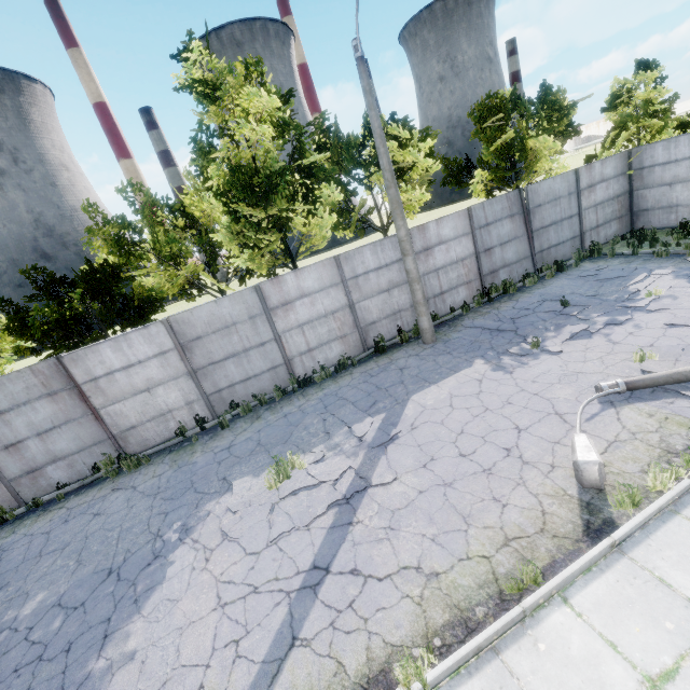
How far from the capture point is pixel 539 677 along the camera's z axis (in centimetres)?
348

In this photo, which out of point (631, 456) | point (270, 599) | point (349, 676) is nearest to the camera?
point (349, 676)

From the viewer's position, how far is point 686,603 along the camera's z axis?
12.0 ft

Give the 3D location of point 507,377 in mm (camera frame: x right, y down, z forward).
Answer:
(4042, 819, 8594)

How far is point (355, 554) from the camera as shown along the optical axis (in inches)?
212

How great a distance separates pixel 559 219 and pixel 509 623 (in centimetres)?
1604

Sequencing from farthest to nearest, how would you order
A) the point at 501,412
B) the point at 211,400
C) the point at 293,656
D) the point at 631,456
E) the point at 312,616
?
the point at 211,400
the point at 501,412
the point at 631,456
the point at 312,616
the point at 293,656

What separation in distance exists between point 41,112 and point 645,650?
308 feet

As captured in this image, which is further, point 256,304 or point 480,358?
point 256,304

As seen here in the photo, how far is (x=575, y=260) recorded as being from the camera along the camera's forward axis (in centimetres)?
1459

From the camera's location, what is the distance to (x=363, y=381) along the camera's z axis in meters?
10.9

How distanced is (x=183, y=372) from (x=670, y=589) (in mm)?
11326

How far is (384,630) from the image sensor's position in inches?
169

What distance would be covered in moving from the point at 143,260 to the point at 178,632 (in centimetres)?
1546

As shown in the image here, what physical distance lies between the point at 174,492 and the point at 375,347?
7.63 m

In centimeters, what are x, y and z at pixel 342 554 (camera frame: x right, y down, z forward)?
(-4, 332, 546)

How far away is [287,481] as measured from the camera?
753cm

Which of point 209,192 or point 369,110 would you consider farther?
point 209,192

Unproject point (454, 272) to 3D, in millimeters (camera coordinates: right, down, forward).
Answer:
(4379, -2912, 13805)

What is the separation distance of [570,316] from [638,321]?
67.9 inches

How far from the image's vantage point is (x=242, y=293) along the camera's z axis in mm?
10953

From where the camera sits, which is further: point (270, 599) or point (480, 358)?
point (480, 358)

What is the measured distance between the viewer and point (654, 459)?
5.30 metres
